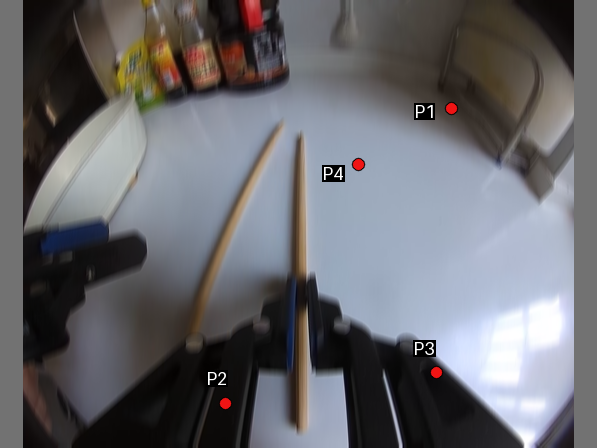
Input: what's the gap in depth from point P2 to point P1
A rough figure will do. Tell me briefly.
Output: Point P1 is farther by 19 centimetres.
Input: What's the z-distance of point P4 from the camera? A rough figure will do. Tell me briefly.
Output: 17 centimetres from the camera.
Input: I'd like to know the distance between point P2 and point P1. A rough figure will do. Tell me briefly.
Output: I'd say 41 centimetres.
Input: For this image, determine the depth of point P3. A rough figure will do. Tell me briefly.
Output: Approximately 5 centimetres.
